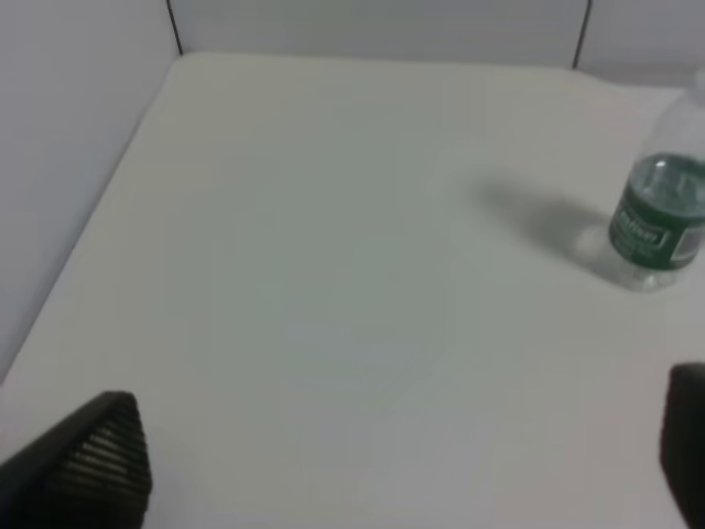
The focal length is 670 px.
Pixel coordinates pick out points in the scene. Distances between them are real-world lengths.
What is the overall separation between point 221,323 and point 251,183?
154 millimetres

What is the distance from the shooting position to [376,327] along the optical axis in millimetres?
447

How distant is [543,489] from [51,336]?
32.4cm

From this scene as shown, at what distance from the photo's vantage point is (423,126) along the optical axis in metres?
0.618

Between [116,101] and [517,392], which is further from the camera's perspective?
[116,101]

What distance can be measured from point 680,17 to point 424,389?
452 millimetres

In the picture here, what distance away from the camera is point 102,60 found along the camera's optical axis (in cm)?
54.4

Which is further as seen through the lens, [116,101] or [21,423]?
[116,101]

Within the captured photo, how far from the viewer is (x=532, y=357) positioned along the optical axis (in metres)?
0.426

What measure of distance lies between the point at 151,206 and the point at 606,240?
35.5cm

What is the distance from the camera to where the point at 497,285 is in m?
0.472

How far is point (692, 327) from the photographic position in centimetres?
44.0

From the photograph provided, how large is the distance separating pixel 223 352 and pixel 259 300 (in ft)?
0.159

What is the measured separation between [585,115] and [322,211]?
27.1cm

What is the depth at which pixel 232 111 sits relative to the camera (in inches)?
25.44

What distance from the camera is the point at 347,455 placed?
0.381 meters

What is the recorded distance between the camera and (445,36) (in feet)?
2.209

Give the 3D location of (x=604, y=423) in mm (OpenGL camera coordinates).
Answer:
(146, -95, -391)

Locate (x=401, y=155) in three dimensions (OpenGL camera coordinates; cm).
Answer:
(4.4, 9.1, -58.6)

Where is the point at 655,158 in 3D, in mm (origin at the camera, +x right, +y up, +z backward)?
(188, 63, -418)
